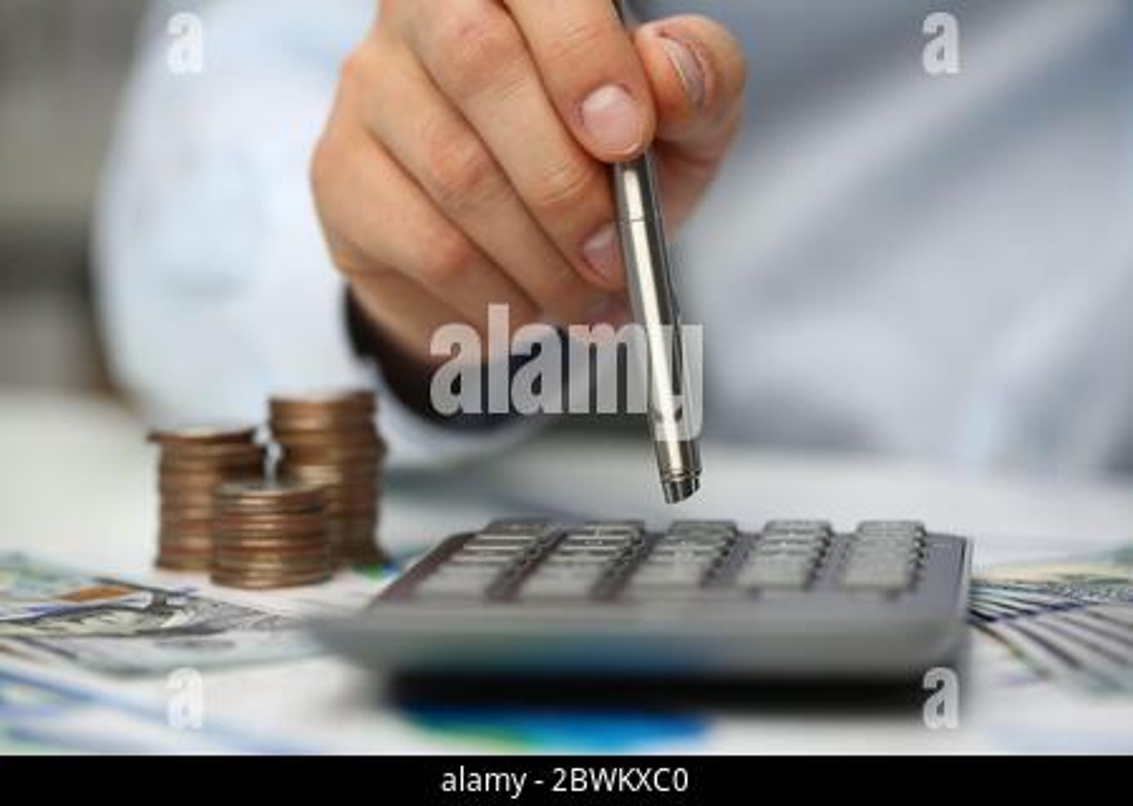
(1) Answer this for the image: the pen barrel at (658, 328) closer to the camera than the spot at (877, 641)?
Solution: No
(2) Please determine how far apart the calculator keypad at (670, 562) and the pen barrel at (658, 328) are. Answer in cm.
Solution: 7.2 centimeters
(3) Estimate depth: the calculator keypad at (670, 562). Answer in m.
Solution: 0.483 meters
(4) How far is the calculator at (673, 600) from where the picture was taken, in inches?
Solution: 17.8 inches
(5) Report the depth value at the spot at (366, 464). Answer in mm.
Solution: 600 millimeters
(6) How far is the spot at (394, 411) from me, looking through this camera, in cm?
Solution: 77.0 centimeters
